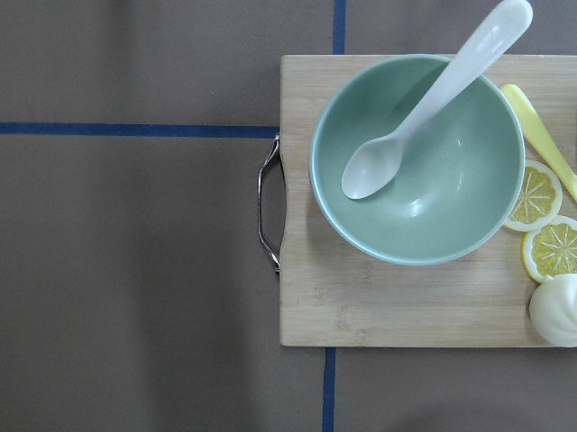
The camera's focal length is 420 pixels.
Seen from the camera, the green bowl at pixel 433,197 lies at a depth of 312 mm.
The depth of the board at pixel 397,315 is 344 mm.
The distance separating the board at pixel 397,315 and point 538,211 is roughly 141 mm.
A straight line from the green bowl at pixel 433,197 to point 372,359 would be 150 mm long.
The camera is separated from point 201,141 by 354 mm.
The camera is separated from point 114,84 by 353 mm.
The actual distance between point 470,281 and point 201,141 is close to 252 mm.
From point 29,82 to point 114,84 it is 73 mm.
